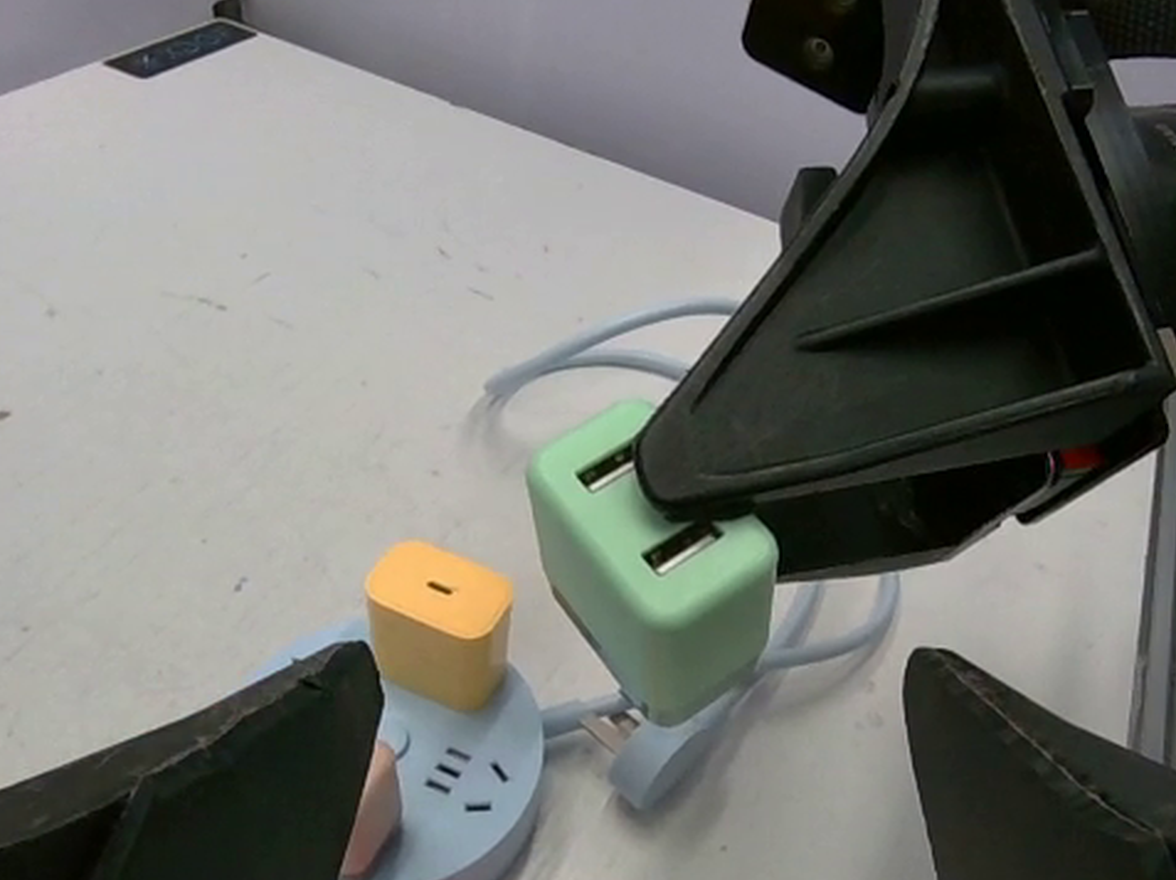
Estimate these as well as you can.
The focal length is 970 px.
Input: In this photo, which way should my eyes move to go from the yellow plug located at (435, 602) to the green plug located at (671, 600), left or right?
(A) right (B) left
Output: A
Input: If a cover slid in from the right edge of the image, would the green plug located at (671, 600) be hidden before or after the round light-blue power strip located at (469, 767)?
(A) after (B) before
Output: B
